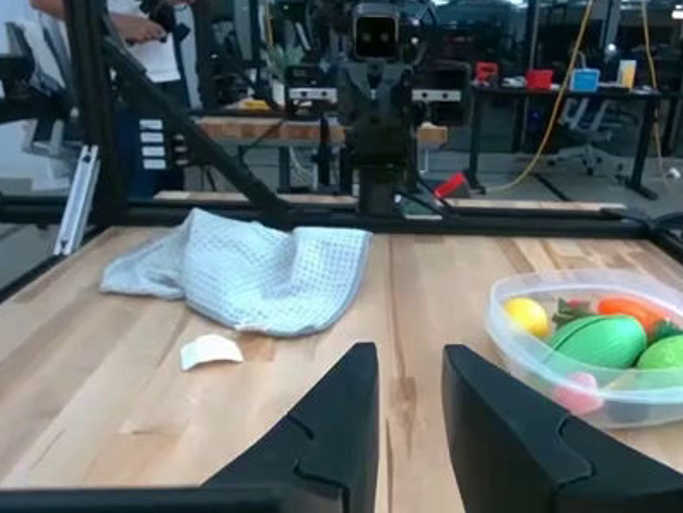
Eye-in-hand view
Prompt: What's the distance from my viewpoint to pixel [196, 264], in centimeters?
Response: 55.0

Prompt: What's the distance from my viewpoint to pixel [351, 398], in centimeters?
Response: 7.9

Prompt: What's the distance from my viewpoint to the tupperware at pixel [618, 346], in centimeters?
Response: 38.2

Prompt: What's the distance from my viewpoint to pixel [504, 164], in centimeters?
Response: 444.0

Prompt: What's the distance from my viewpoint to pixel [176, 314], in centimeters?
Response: 52.5

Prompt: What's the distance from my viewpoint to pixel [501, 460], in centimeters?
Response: 7.6

